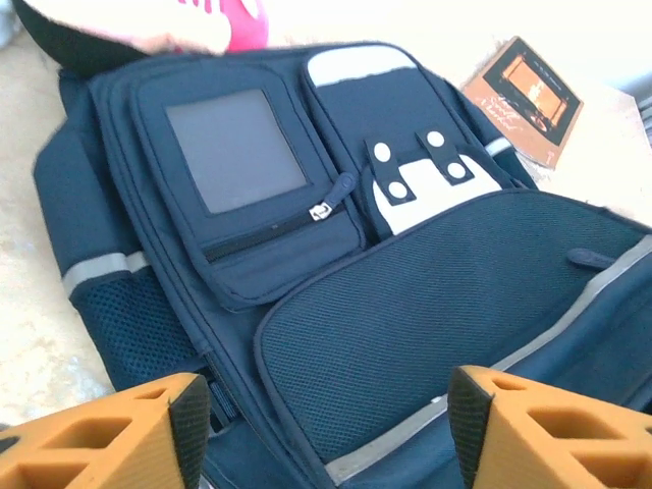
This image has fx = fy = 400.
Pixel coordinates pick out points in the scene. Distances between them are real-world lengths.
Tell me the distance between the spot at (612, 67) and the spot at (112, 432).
86.4 centimeters
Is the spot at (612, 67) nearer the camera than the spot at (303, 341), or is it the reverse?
the spot at (303, 341)
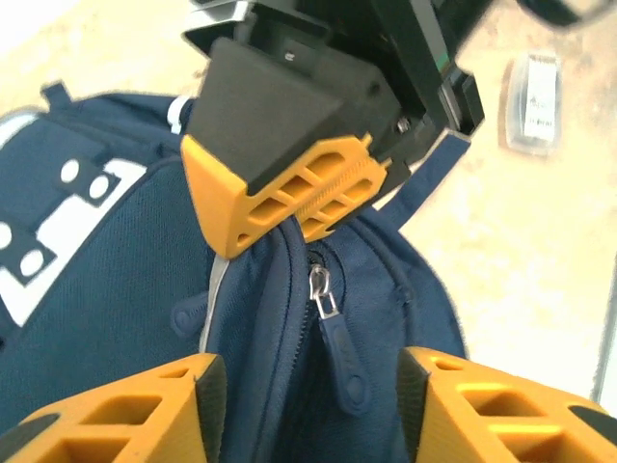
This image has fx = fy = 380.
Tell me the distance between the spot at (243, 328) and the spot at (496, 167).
29.7 centimeters
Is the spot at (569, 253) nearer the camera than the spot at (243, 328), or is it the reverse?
the spot at (243, 328)
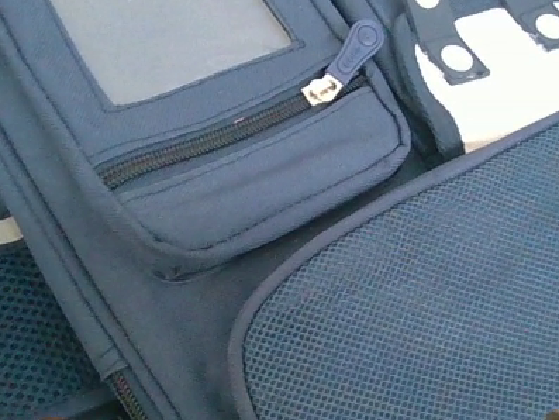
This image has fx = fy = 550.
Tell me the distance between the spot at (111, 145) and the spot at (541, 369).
15.6 centimeters
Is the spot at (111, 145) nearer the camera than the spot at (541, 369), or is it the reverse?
the spot at (541, 369)
